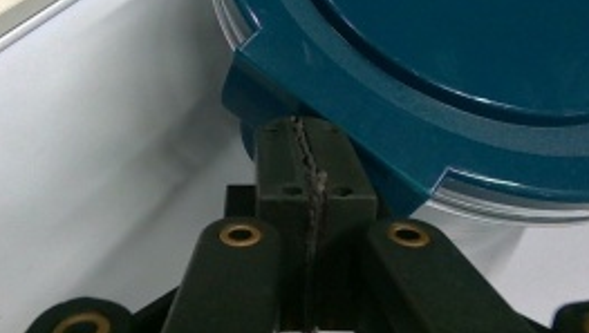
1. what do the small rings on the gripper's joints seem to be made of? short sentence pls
They look like brass or a similar gold-coloured metal.
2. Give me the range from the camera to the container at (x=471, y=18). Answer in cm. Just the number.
11.7
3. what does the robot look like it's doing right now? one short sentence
It seems to be reaching for or gripping the edge of a blue lid.
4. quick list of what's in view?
dark gripper, round blue lid on a clear container, white surface
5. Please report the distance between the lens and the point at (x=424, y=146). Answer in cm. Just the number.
9.6
